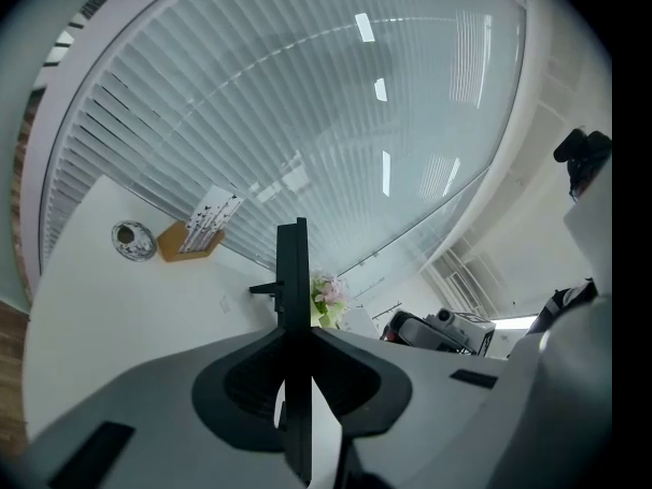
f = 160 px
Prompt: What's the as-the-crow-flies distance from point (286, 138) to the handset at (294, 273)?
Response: Around 27.4cm

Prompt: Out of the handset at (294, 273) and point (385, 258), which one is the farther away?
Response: Point (385, 258)

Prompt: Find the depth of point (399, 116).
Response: Around 31.1cm

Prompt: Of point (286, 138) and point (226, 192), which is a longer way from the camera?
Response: Point (286, 138)

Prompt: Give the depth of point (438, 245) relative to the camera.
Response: Around 196.6cm

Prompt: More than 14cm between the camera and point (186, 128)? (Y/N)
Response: Y

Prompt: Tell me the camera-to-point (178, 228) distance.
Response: Around 19.3cm

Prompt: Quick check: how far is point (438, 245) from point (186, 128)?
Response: Around 272.8cm

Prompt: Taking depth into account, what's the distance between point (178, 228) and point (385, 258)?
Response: Around 118.2cm

